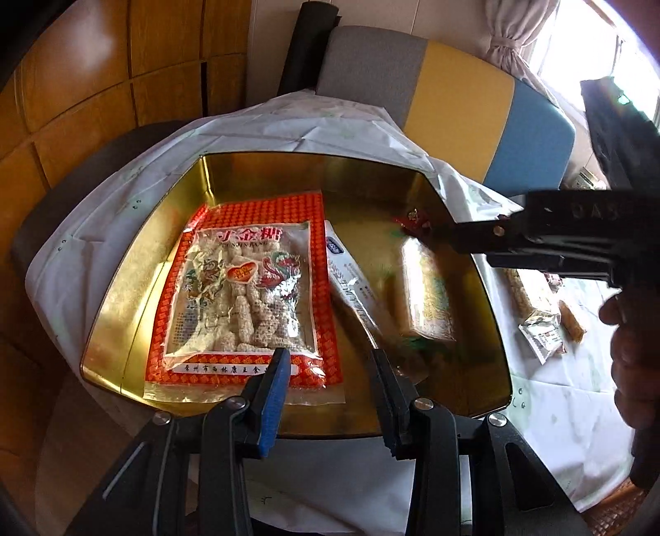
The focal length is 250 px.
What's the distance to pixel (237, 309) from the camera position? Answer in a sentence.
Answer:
The image puts pixel (237, 309) at a depth of 17.6 cm.
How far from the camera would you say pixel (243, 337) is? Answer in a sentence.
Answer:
The camera sees pixel (243, 337) at a depth of 16.3 cm.
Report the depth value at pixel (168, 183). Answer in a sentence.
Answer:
The depth of pixel (168, 183) is 29.3 cm.
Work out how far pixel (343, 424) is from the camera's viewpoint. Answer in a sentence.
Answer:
Pixel (343, 424) appears at a camera distance of 14.4 cm.
